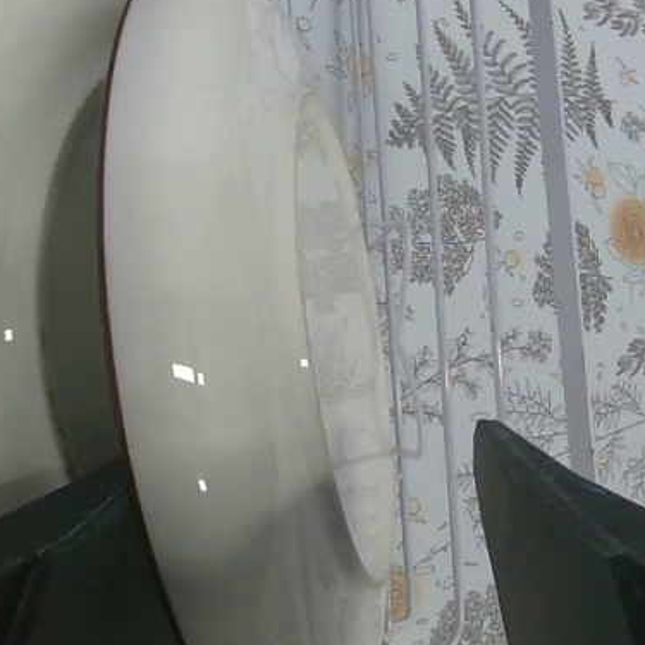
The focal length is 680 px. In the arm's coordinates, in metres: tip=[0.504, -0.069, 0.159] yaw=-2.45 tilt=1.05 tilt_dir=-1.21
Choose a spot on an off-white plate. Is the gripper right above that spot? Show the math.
Off-white plate: at (239, 365)
Where the gripper would land: (180, 422)
Error right in the image ≈ -0.037 m (as if seen from straight overhead; perspective puts the point's pixel right of the landing spot)
Error up in the image ≈ 0.012 m
Image right, in the arm's axes = (cos(yaw), sin(yaw)) = (cos(-2.45), sin(-2.45)) = (-0.770, -0.638)
Image up, in the arm's axes = (-sin(yaw), cos(yaw)) = (0.638, -0.770)
Move = error right · image right + error up · image up = -0.037 · (-0.770, -0.638) + 0.012 · (0.638, -0.770) = (0.036, 0.014) m
Target = tip + move = (0.504, -0.069) + (0.036, 0.014) = (0.540, -0.055) m
Distance to move = √(0.036² + 0.014²) = 0.039 m
Lined up (within 0.02 m)? 0.039 ≥ 0.02, so no
